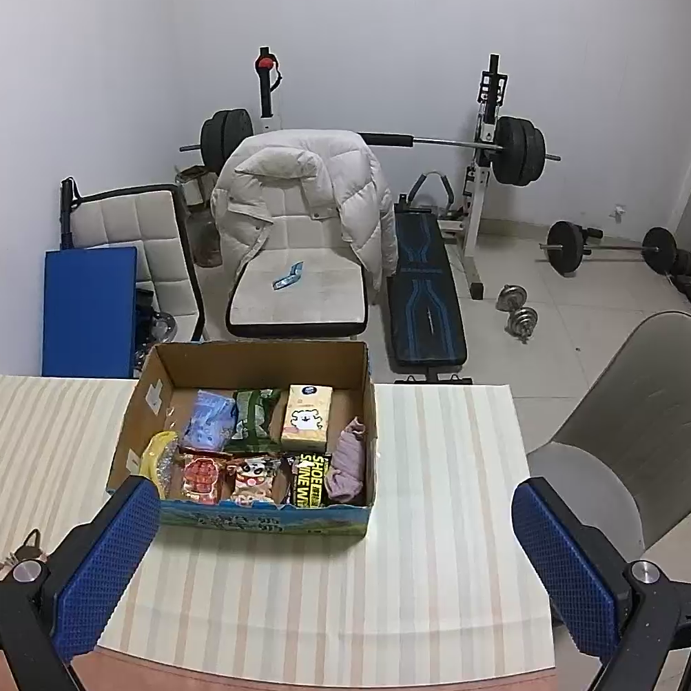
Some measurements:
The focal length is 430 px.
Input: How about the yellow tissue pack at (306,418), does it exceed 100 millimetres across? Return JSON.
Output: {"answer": false}
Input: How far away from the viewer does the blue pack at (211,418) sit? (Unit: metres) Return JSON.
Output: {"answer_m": 0.577}
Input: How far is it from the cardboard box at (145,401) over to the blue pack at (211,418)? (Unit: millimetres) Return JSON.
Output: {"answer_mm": 99}
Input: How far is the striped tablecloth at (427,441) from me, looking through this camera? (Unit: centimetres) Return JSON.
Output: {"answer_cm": 60.1}
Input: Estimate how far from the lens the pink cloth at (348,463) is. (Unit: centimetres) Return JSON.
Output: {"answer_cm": 52.3}
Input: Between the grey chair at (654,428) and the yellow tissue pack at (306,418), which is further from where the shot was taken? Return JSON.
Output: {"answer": "grey chair"}
